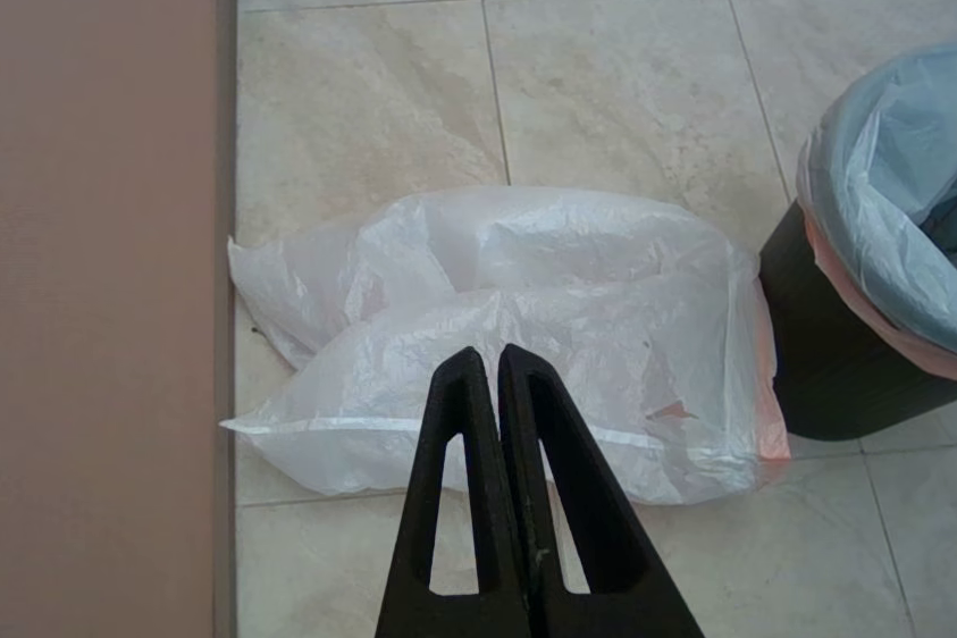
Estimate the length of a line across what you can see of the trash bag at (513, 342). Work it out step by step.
True span ≈ 45.6 cm
Edges: (266, 335), (772, 350)
Apparent span = √((772 - 266)² + (350 - 335)²) = 506 px
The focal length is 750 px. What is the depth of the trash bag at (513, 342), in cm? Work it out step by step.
Depth = focal length · true span / apparent span = 750 · 45.6 / 506 = 67.6 cm
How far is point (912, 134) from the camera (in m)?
0.516
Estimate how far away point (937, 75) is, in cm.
51.7
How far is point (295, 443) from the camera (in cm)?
60.8
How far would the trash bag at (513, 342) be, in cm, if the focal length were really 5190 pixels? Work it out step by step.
Depth = focal length · true span / apparent span = 5190 · 45.6 / 506 = 467.7 cm
